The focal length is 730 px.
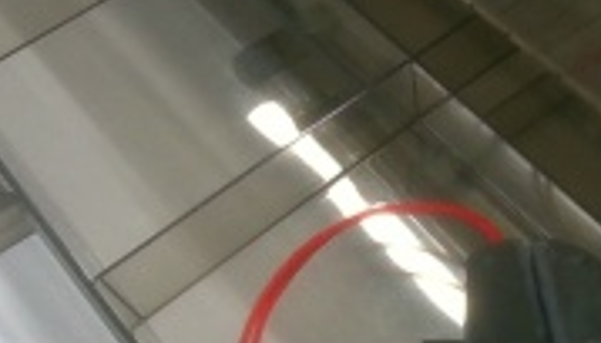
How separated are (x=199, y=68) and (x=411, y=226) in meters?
0.077

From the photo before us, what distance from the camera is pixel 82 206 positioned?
0.639 feet

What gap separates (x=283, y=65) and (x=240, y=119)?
2.1 centimetres

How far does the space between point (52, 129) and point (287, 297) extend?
3.17 inches

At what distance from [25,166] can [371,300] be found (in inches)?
3.76

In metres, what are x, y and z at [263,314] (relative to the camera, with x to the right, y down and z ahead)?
(-0.008, 0.033, 0.172)

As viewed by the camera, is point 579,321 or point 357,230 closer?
point 579,321

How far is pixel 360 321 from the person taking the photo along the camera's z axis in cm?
16.8

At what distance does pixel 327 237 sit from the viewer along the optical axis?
0.181 metres

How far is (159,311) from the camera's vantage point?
0.176 meters

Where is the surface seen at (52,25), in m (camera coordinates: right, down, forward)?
(-0.068, -0.040, 0.232)

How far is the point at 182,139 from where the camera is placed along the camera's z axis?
0.203 metres

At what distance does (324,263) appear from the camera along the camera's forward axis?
0.177 m

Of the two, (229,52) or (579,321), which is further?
(229,52)

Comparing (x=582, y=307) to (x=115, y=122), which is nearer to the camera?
(x=582, y=307)

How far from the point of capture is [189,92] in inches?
8.36

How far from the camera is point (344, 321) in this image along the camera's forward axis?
0.168 meters

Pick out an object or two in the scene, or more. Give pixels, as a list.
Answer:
- red cable tie (287, 311)
